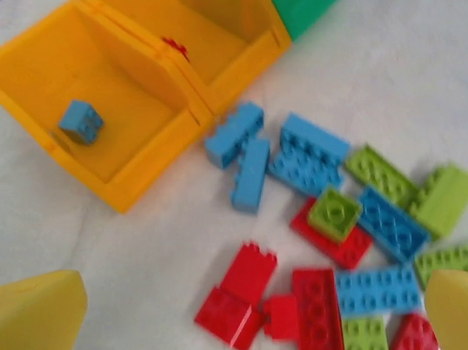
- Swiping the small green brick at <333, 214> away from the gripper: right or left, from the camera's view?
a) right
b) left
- a
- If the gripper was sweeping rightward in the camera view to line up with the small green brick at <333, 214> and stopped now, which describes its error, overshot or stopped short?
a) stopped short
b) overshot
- a
